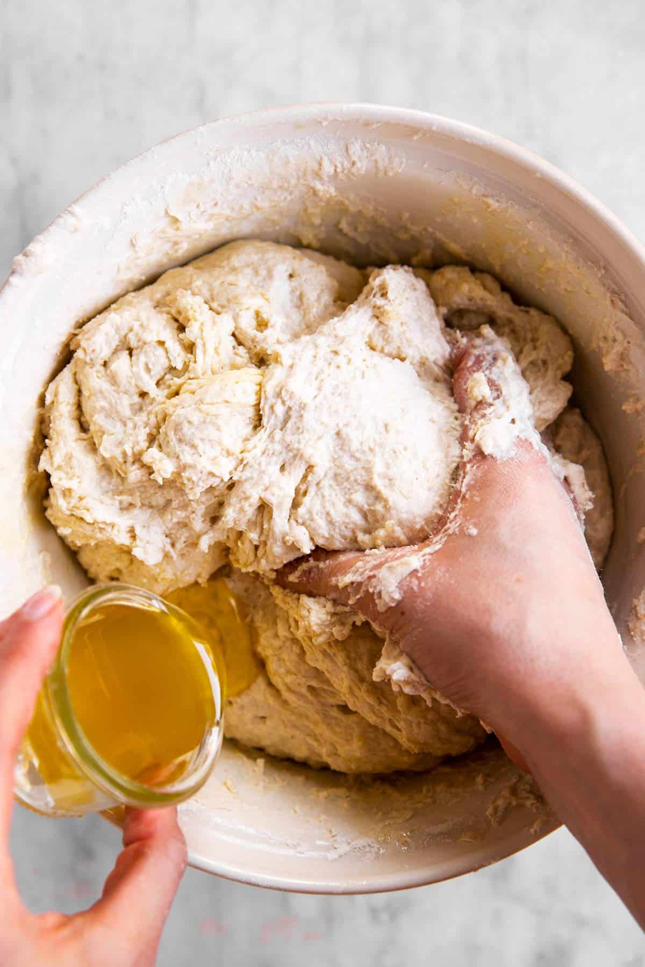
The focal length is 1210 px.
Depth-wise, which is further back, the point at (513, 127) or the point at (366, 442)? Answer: point at (513, 127)
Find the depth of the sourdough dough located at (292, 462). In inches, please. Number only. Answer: 20
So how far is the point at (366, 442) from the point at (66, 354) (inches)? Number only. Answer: 6
